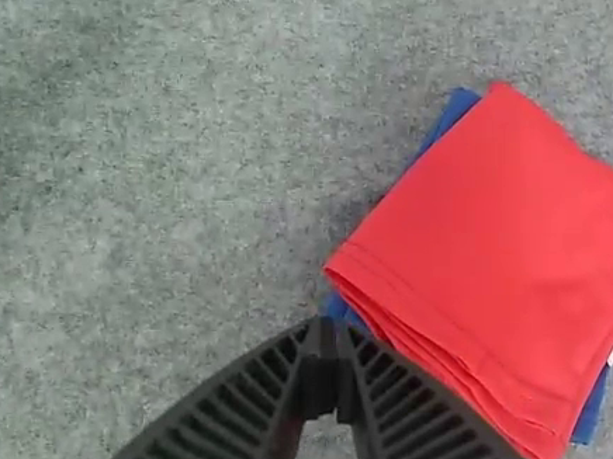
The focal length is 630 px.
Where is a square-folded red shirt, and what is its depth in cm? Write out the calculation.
Position in the image: (501, 267)
Opposite edges: (405, 174), (612, 345)
Apparent size = sqrt((612 - 405)^2 + (345 - 174)^2) = 268 px
True size: about 14.3 cm
Distance = focal length * true size / apparent size = 630 * 14.3 / 268 = 33.6 cm
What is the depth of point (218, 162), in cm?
35.0
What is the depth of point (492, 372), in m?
0.314
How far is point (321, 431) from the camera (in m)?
0.330
